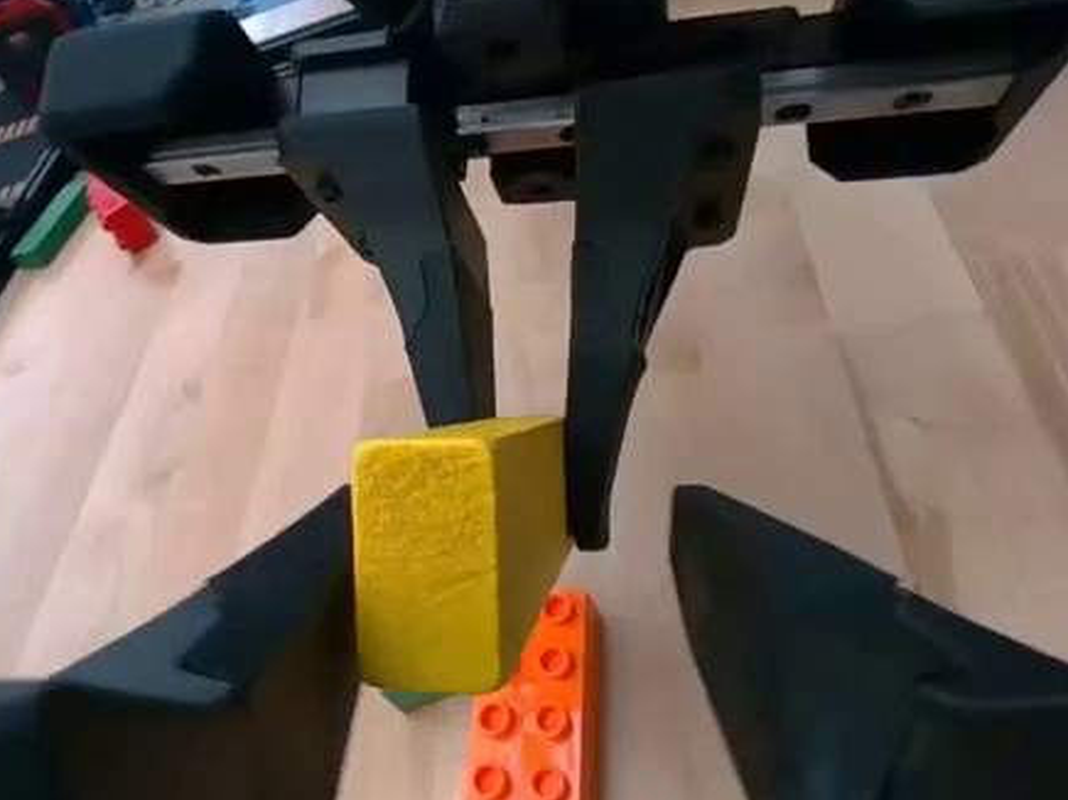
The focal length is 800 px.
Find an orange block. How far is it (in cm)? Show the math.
Location: (531, 771)
Edge pixels: (474, 708), (599, 712)
Size in pixels = √((599 − 474)² + (712 − 708)²) = 125 px
Actual size ≈ 3.5 cm
Depth = focal length × actual size / size in pixels = 800 × 3.5 / 125 = 22.4 cm
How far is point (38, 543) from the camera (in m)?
0.363
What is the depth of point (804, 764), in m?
0.073
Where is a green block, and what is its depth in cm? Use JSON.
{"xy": [57, 224], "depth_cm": 54.6}
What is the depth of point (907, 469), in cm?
24.2
